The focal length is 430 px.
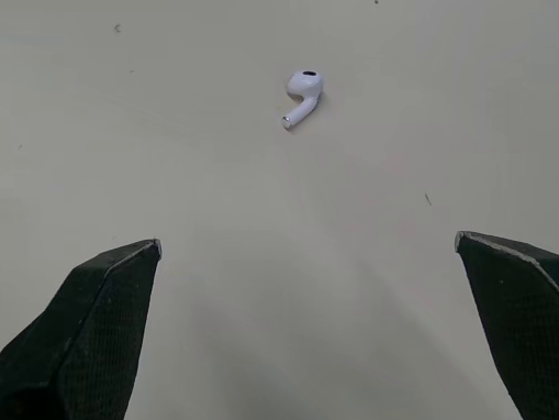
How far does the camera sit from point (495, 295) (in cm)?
8.6

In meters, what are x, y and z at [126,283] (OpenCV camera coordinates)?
(-0.029, 0.014, 0.081)

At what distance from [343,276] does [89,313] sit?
11.9 centimetres

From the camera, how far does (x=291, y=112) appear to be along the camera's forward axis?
0.202 m

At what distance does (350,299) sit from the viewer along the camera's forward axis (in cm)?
16.4

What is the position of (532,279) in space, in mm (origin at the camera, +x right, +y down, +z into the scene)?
(44, 12, 74)

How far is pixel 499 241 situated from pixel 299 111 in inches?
5.06

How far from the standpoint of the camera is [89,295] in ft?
0.224

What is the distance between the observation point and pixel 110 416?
0.232 feet

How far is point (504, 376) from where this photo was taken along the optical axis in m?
0.082

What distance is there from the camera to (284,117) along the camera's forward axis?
20.1 centimetres

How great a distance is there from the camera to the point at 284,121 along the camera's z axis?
201 millimetres

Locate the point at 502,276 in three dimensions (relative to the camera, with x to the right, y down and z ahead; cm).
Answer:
(4.3, 1.3, 8.3)

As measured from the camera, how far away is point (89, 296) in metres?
0.068
